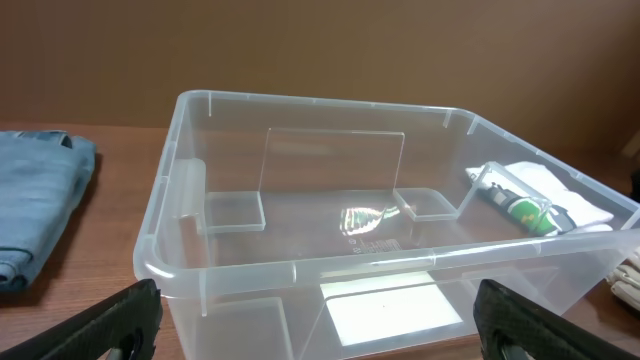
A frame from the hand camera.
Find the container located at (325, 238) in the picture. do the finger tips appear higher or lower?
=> In the picture, the finger tips appear lower than the container located at (325, 238).
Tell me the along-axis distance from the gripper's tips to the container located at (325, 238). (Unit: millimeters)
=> 242 millimetres along the approach axis.
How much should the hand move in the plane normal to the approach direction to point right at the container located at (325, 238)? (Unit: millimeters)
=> It's 5 millimetres right and 156 millimetres down in the gripper's frame.
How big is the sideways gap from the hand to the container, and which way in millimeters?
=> Roughly 5 millimetres right for the container.
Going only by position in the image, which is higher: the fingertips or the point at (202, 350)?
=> The fingertips are higher in the image.
